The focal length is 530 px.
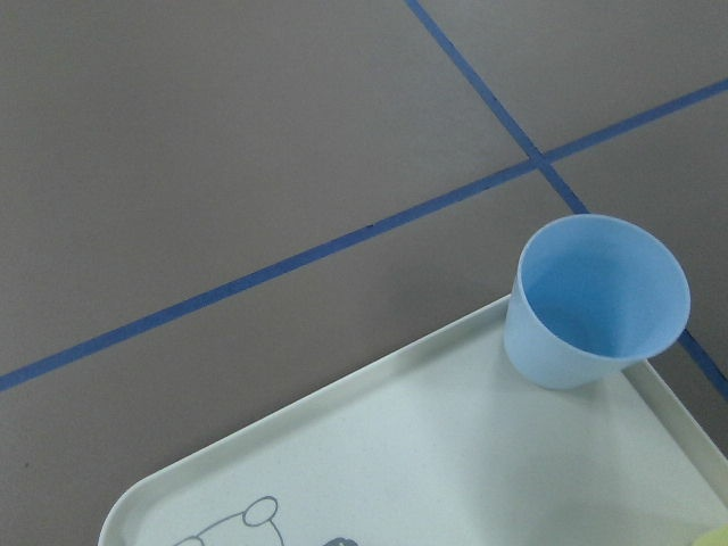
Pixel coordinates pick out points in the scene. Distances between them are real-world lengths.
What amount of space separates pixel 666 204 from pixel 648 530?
0.207 meters

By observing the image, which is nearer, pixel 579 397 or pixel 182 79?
pixel 579 397

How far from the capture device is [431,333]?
314mm

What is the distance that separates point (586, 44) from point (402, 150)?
0.184 metres

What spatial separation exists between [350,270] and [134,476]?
16.9 centimetres

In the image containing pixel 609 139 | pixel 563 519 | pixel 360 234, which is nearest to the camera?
pixel 563 519

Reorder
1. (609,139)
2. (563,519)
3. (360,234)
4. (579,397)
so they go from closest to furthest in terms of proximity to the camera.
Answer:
(563,519), (579,397), (360,234), (609,139)

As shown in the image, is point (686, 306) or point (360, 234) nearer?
point (686, 306)

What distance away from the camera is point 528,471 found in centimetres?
28.0

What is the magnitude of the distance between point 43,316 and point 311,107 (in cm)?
23.2

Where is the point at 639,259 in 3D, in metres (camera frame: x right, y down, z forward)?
(0.134, -0.008, 0.258)

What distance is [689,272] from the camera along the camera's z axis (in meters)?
0.331

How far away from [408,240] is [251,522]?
189 millimetres

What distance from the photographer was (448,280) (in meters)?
0.332

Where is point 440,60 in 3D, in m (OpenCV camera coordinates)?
(0.060, -0.171, 0.419)

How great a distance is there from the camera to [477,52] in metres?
0.422

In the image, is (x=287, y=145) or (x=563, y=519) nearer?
(x=563, y=519)

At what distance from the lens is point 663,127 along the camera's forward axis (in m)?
0.383

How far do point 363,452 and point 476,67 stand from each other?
302 mm

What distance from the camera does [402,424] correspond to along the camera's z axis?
292 mm

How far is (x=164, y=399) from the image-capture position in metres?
0.303

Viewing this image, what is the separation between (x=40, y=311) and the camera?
0.330 meters

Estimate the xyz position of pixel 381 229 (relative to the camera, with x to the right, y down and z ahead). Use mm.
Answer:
(11, -31, 351)
